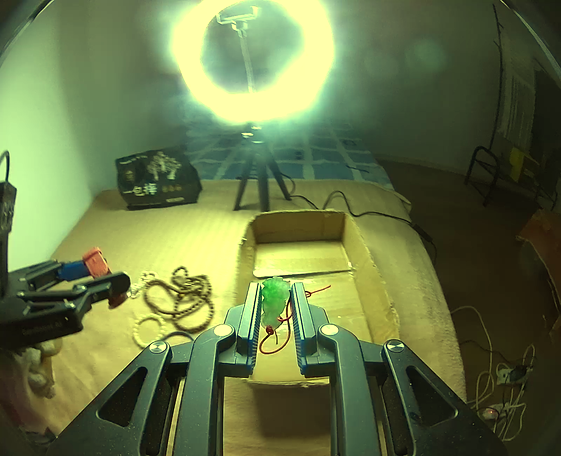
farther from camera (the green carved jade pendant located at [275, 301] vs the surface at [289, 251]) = the surface at [289, 251]
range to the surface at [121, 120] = 64 cm
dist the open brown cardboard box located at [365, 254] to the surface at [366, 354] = 24 cm
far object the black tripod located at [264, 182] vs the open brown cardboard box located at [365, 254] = the black tripod
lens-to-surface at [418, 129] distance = 124 cm
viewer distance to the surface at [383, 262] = 34 cm
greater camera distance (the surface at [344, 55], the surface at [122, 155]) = the surface at [344, 55]
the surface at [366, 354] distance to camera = 7 cm
